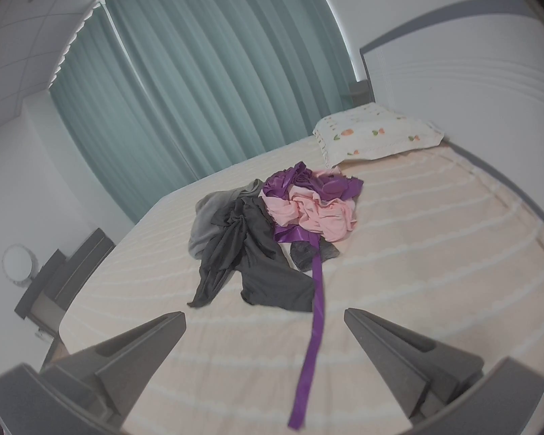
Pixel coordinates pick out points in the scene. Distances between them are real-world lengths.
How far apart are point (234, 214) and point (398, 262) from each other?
38.4 centimetres

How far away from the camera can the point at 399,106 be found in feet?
2.11

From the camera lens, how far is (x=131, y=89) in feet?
3.90

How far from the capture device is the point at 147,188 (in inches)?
76.06

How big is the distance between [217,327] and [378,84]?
1277mm

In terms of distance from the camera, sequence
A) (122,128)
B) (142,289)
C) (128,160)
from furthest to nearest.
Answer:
(128,160)
(122,128)
(142,289)

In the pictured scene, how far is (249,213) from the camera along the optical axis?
449mm

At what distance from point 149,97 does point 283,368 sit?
2.09m

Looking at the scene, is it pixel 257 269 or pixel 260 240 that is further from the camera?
pixel 260 240

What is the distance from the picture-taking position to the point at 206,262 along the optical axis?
0.37 m

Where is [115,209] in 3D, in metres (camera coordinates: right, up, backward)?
(-2.426, 0.153, -2.118)

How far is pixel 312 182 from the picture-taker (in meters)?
0.42

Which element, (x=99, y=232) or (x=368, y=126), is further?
(x=99, y=232)

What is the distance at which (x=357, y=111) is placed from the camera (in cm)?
83.9

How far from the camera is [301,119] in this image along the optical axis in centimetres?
135.2

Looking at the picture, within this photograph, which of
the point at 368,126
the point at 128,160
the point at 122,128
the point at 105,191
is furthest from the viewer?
the point at 105,191

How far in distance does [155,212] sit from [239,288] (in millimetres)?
1247

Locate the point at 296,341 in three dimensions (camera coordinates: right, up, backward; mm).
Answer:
(39, -185, -226)

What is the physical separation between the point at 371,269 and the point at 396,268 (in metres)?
0.04

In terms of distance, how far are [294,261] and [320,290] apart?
8.2cm

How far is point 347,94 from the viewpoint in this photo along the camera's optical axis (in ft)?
3.98

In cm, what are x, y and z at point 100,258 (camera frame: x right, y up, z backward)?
(-242.8, -55.0, -176.0)

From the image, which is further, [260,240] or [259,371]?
[260,240]
